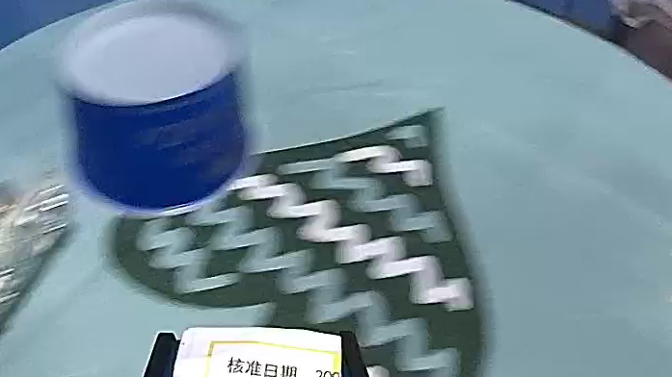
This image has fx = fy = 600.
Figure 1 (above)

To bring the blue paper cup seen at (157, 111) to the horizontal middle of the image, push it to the right.
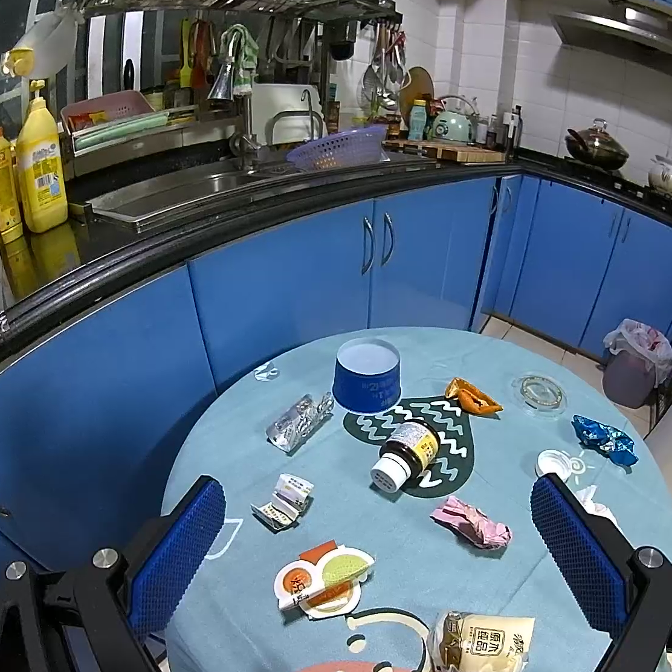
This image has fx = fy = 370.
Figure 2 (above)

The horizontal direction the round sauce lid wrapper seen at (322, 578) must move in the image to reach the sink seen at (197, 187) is left.
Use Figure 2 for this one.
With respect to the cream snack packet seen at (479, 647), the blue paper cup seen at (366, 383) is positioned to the left in the frame.
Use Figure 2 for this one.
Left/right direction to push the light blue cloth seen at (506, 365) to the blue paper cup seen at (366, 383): left.
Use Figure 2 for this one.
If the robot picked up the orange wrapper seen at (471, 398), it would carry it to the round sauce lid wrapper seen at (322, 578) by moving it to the left in the frame.
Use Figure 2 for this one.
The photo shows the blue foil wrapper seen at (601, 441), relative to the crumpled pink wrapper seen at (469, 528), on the right.
